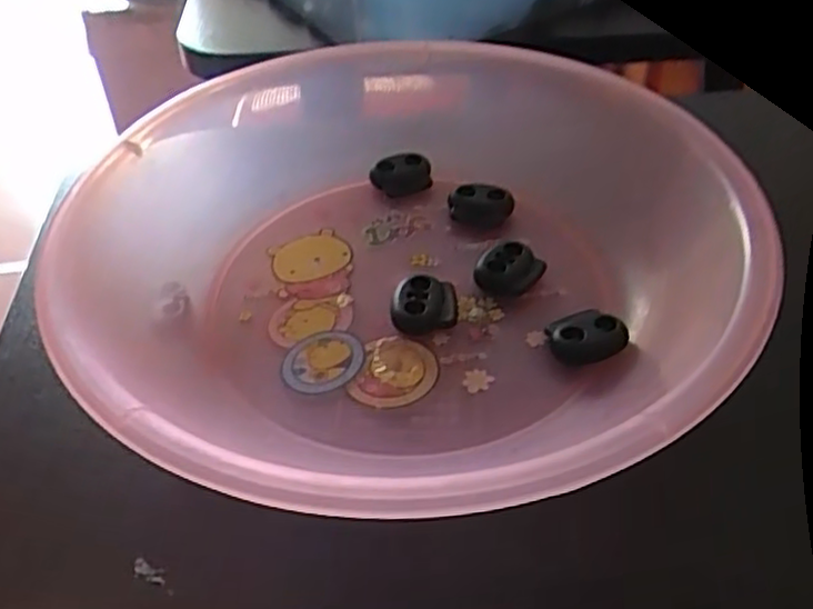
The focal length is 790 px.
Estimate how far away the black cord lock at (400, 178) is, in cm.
27.8
